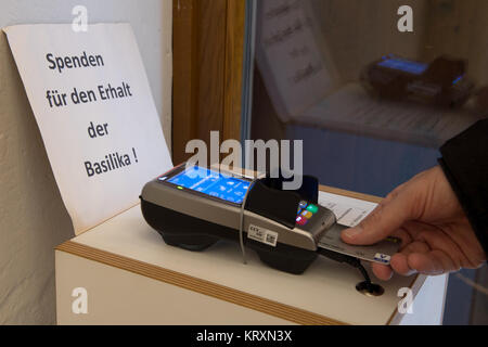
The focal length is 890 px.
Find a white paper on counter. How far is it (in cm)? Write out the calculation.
Pixel: (77, 119)
Opposite edges: (62, 26), (123, 210)
Apparent size = √((123 - 62)² + (210 - 26)²) = 194 px
Physical size ≈ 19.0 cm
Distance = focal length × physical size / apparent size = 890 × 19.0 / 194 = 87.2 cm
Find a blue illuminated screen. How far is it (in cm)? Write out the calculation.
Pixel: (212, 183)
Opposite edges: (170, 178), (246, 191)
Apparent size = √((246 - 170)² + (191 - 178)²) = 77 px
Physical size ≈ 7.0 cm
Distance = focal length × physical size / apparent size = 890 × 7.0 / 77 = 80.9 cm
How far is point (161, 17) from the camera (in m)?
1.02
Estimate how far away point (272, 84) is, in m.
1.07
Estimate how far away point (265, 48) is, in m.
1.06
